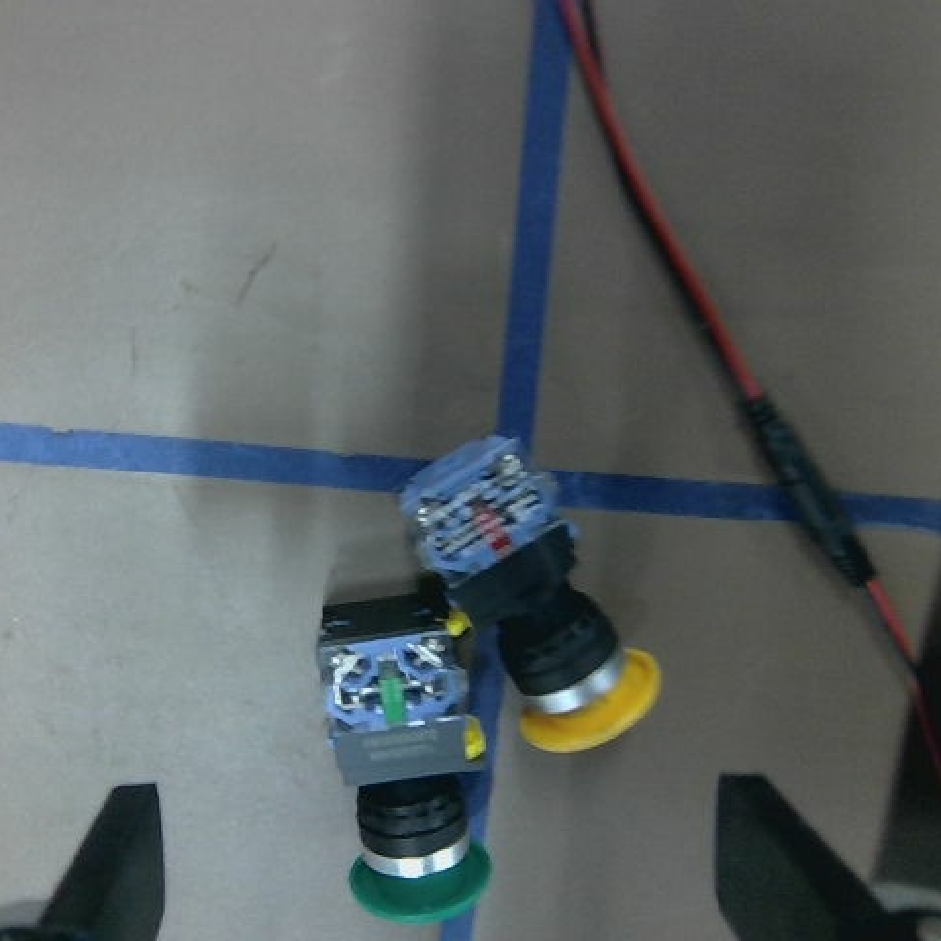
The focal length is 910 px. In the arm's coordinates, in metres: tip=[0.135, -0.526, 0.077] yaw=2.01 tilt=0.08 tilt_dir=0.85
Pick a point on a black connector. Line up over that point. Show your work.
Black connector: pixel (818, 508)
Where the gripper would land: (403, 656)
Gap right in the picture ≈ 0.113 m
Gap up in the picture ≈ 0.029 m
Picture right, in the arm's axes = (cos(yaw), sin(yaw)) = (cos(2.01), sin(2.01)) = (-0.425, 0.905)
Picture up, in the arm's axes = (-sin(yaw), cos(yaw)) = (-0.905, -0.425)
Move = gap right × picture right + gap up × picture up = 0.113 × (-0.425, 0.905) + 0.029 × (-0.905, -0.425) = (-0.074, 0.090) m
Target = tip + move = (0.135, -0.526) + (-0.074, 0.090) = (0.061, -0.436) m
Length of the move = √((-0.074)² + 0.090²) = 0.117 m
Lined up before moving (within 0.02 m)? 0.117 ≥ 0.02, so no
